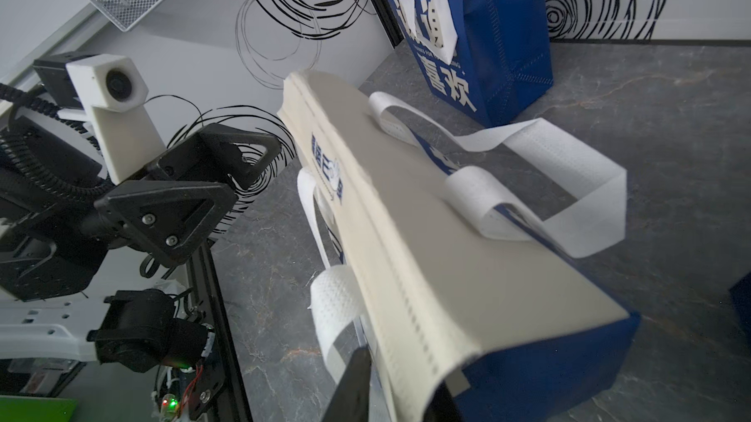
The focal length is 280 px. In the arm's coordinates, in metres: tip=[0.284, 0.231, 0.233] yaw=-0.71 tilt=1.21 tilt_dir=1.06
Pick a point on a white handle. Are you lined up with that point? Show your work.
White handle: at (445, 52)
Spot straight below the gripper: (513, 415)
Error right in the image ≈ 0.031 m (measured parallel to the ground, though from here the point appears left of the landing spot)
Error up in the image ≈ 0.349 m
Image right, in the arm's axes = (cos(yaw), sin(yaw)) = (cos(-0.71), sin(-0.71)) = (0.758, -0.652)
Image up, in the arm's axes = (-sin(yaw), cos(yaw)) = (0.652, 0.758)
Move = error right × image right + error up × image up = 0.031 × (0.758, -0.652) + 0.349 × (0.652, 0.758) = (0.251, 0.244) m
New position = tip + move = (0.284, 0.231) + (0.251, 0.244) = (0.535, 0.475) m
Length of the move = √(0.251² + 0.244²) = 0.350 m
Lined up (within 0.02 m)? 0.350 ≥ 0.02, so no
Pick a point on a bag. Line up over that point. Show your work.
Bag: at (492, 74)
Spot straight below the gripper: (513, 415)
Error right in the image ≈ 0.077 m (measured parallel to the ground, though from here the point appears left of the landing spot)
Error up in the image ≈ 0.328 m
Image right, in the arm's axes = (cos(yaw), sin(yaw)) = (cos(-0.71), sin(-0.71)) = (0.758, -0.652)
Image up, in the arm's axes = (-sin(yaw), cos(yaw)) = (0.652, 0.758)
Move = error right × image right + error up × image up = 0.077 × (0.758, -0.652) + 0.328 × (0.652, 0.758) = (0.272, 0.198) m
New position = tip + move = (0.284, 0.231) + (0.272, 0.198) = (0.556, 0.429) m
Length of the move = √(0.272² + 0.198²) = 0.336 m
Lined up before the move (within 0.02 m)? 0.336 ≥ 0.02, so no
